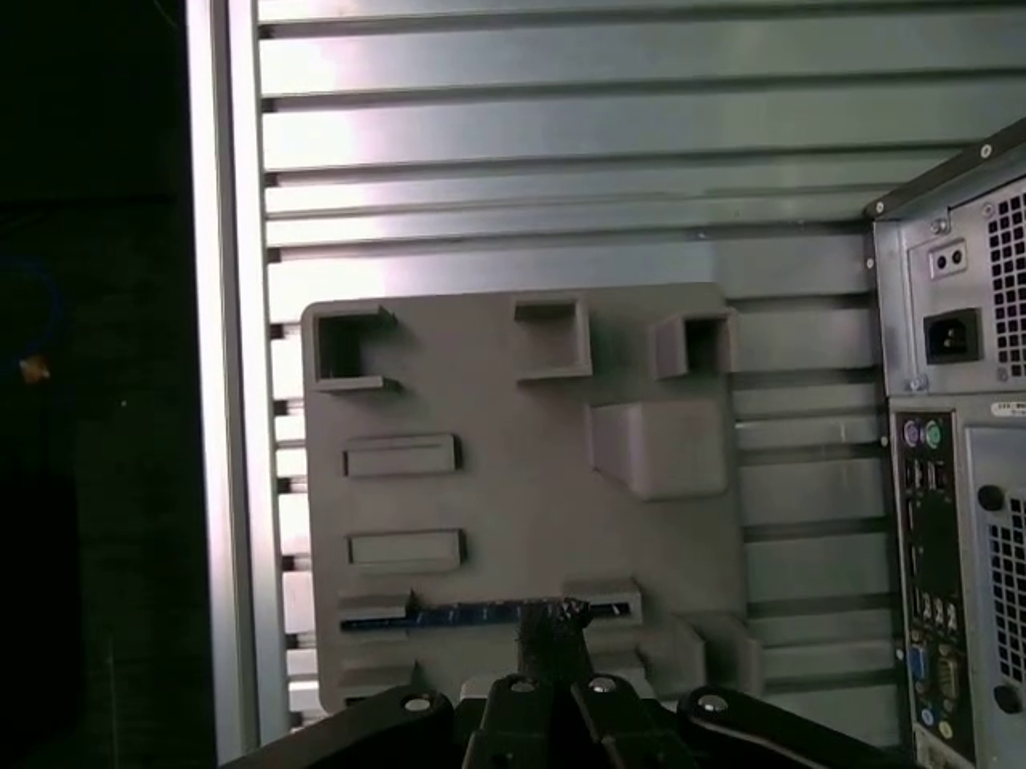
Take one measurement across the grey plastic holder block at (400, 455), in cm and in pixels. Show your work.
Actual span ≈ 5.6 cm
Opposite edges: (343, 459), (456, 453)
Span in the image = √((456 − 343)² + (459 − 453)²) = 113 px
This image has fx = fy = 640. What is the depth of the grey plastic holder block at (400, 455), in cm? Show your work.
Distance = focal length × actual span ÷ span in the image = 640 × 5.6 ÷ 113 = 31.7 cm
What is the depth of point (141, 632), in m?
1.121
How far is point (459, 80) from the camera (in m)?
0.334
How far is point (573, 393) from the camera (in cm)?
32.2
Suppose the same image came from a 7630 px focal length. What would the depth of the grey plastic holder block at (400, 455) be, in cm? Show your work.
Distance = focal length × actual span ÷ span in the image = 7630 × 5.6 ÷ 113 = 378.1 cm
